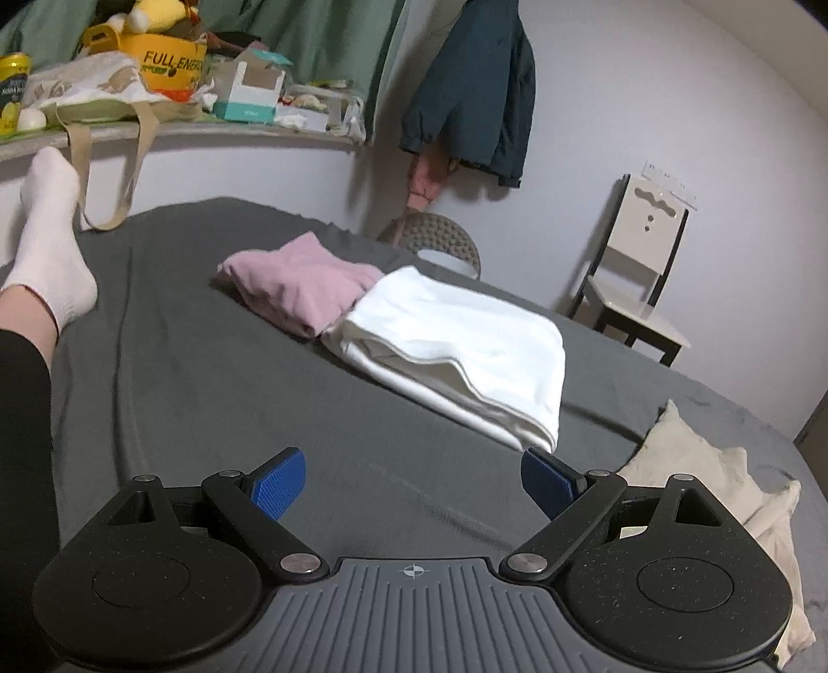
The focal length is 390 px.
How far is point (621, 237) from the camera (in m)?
1.43
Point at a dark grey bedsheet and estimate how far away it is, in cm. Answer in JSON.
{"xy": [174, 384], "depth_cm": 24.6}
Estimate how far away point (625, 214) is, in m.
1.39
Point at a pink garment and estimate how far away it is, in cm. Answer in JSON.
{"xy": [297, 286], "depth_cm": 34.6}
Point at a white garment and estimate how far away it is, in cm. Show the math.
Position in the image: (475, 358)
Endpoints: (359, 301), (560, 398)
Size in pixels = sqrt((560 - 359)^2 + (398 - 301)^2) = 223 px
Physical size: about 20.9 cm
Depth = focal length * physical size / size in pixels = 390 * 20.9 / 223 = 36.6 cm
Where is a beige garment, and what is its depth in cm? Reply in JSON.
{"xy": [671, 449], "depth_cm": 36.9}
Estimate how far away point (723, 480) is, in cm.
35.6
